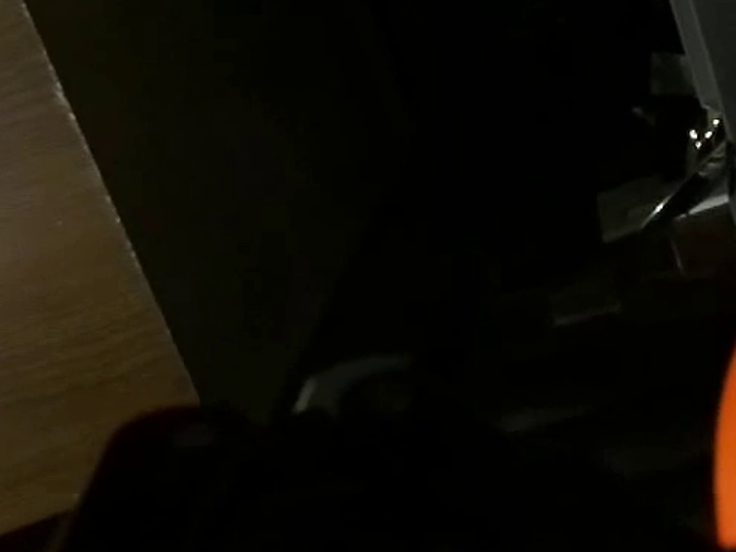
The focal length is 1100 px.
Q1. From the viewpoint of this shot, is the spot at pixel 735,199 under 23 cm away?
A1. no

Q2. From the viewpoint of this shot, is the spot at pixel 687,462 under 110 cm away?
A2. yes

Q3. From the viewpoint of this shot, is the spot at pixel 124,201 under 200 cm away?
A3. yes

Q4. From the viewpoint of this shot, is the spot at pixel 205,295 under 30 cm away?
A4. no

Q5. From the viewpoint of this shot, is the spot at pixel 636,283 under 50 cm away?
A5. no

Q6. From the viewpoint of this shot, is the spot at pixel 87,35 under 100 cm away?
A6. yes

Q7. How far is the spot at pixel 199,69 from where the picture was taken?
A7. 90.6 cm

